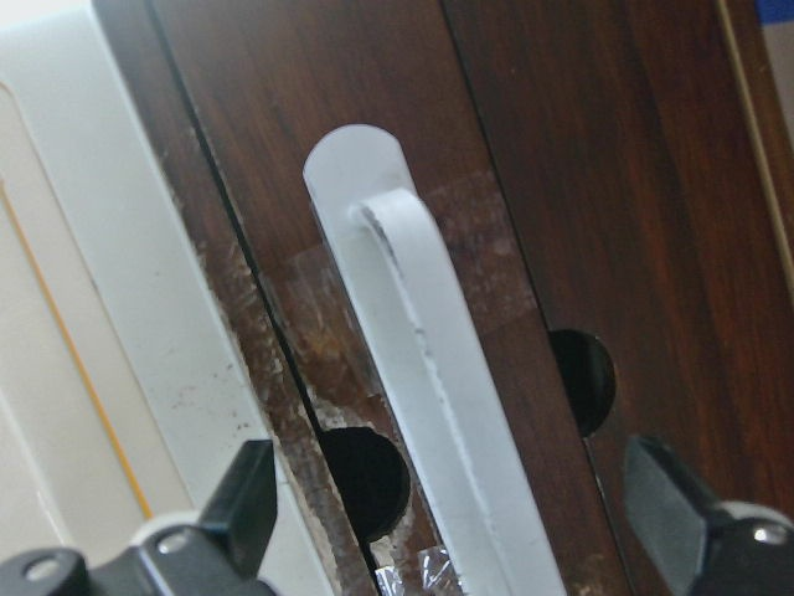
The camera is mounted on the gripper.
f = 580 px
Describe the move, relative to the hand, that would put the fingertips at the long white bar handle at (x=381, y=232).
Answer:
1.8 cm left / 5.6 cm up / 0.6 cm back
